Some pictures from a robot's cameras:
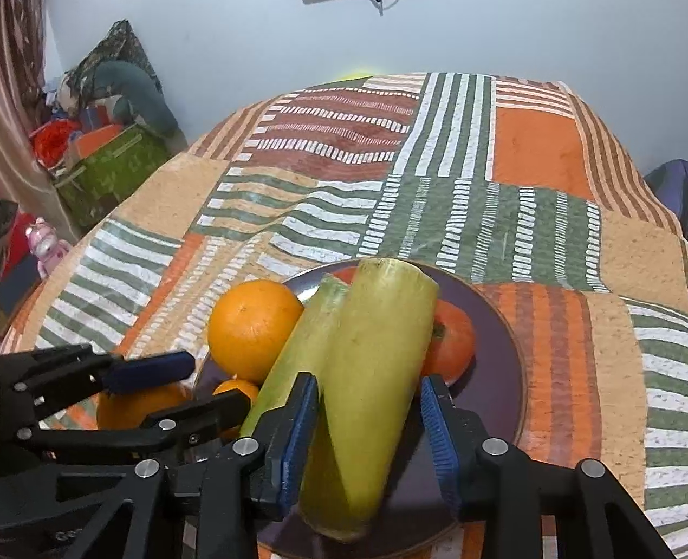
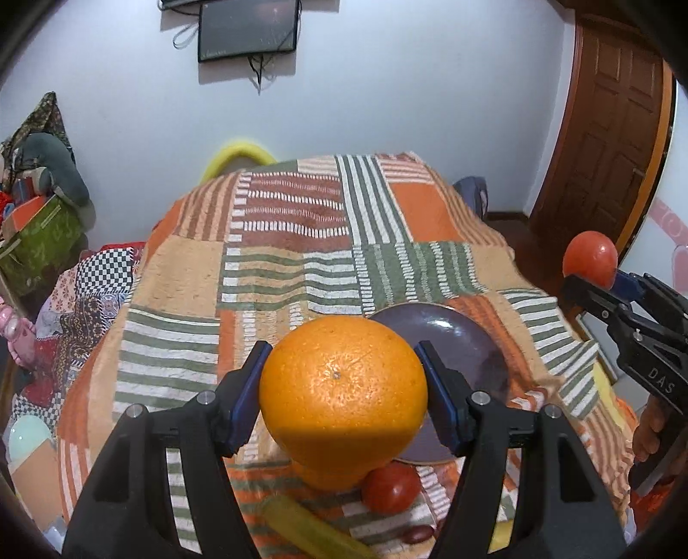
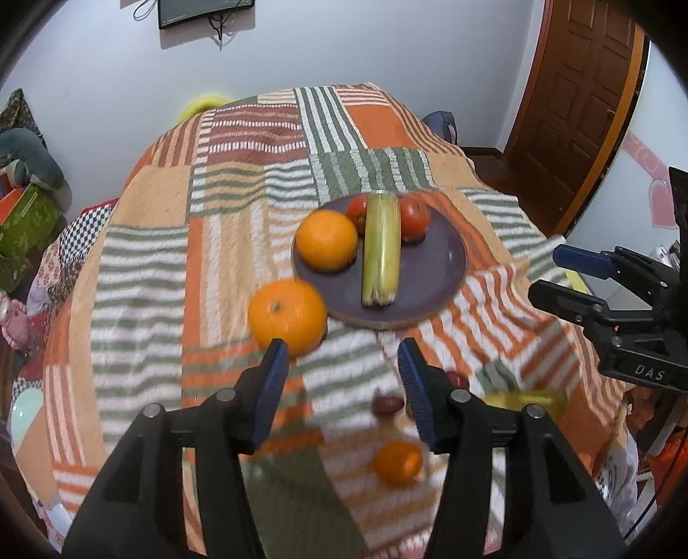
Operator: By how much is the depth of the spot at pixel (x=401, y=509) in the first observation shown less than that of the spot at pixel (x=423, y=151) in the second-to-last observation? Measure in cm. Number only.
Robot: 116.1
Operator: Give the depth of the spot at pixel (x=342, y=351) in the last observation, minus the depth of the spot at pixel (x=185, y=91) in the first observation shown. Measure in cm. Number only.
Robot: -96.3
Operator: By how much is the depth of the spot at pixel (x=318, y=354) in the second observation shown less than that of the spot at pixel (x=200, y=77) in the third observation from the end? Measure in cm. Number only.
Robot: 104.7
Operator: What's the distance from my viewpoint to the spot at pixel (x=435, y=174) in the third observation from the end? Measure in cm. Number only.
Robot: 31.9
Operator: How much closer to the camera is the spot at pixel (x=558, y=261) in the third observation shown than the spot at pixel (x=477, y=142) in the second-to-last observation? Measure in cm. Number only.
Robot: 113.9
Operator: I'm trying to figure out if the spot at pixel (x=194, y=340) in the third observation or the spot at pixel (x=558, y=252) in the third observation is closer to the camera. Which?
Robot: spot at pixel (x=558, y=252) in the third observation
